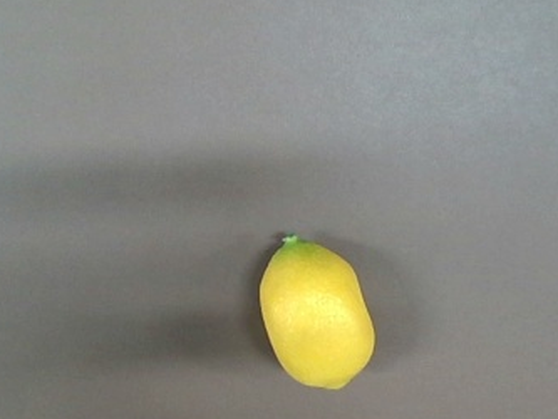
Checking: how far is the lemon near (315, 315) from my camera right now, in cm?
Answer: 34.9 centimetres
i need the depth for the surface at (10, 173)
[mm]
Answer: 408 millimetres
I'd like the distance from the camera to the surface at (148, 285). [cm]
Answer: 41.2 centimetres
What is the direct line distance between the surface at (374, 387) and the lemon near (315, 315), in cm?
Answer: 9.4 centimetres
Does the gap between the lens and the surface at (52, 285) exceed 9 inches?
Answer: Yes
